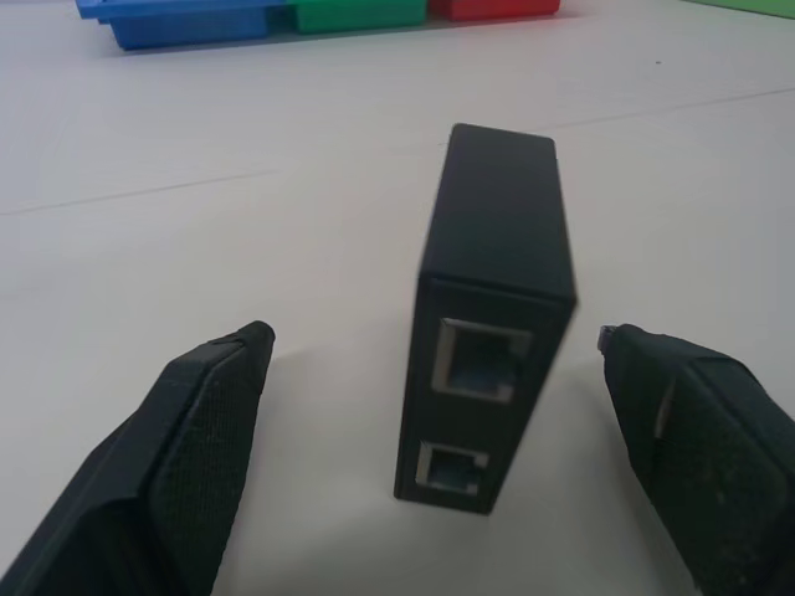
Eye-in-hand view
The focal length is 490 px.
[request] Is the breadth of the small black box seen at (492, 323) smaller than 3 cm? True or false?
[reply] true
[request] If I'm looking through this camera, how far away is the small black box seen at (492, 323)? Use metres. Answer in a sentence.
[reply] From the viewpoint of this photo, the small black box seen at (492, 323) is 0.065 m away.
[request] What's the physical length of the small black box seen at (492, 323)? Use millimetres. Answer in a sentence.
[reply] From one end to the other, the small black box seen at (492, 323) is roughly 75 mm.
